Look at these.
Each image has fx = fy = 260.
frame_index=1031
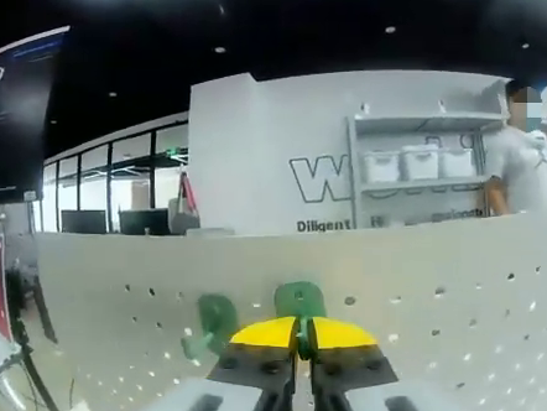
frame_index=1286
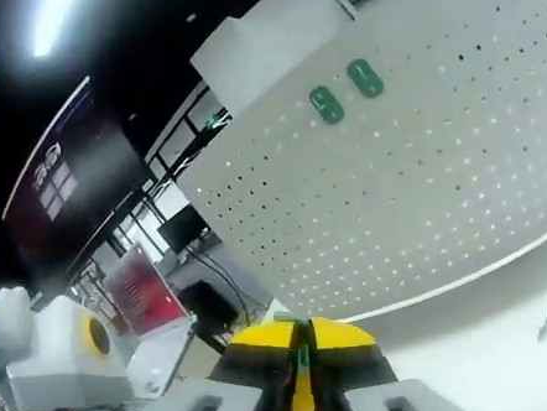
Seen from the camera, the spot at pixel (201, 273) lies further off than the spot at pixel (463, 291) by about 2.19 metres.
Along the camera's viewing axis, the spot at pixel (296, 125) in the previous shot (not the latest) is 2.68 metres out.
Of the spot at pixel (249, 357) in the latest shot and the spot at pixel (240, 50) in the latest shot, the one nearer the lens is the spot at pixel (249, 357) in the latest shot.
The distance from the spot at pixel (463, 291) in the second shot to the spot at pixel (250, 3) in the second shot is 3.20 metres.
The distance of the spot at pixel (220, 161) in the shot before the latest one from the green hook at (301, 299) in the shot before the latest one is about 2.63 metres.
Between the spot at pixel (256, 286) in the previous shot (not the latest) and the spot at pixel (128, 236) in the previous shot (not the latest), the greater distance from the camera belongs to the spot at pixel (128, 236) in the previous shot (not the latest).
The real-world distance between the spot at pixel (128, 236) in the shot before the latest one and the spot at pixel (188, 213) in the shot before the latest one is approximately 2.52 metres.
